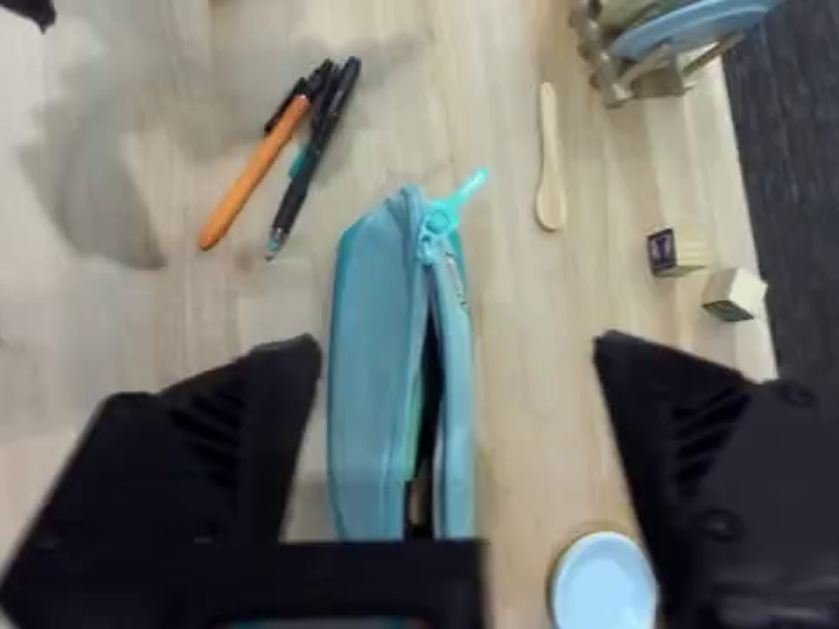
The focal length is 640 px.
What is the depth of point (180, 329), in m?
0.366
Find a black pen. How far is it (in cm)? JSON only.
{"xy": [331, 103], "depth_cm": 40.7}
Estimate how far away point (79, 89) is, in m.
0.365
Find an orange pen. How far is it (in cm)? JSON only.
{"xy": [289, 116], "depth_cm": 39.6}
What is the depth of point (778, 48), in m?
1.807
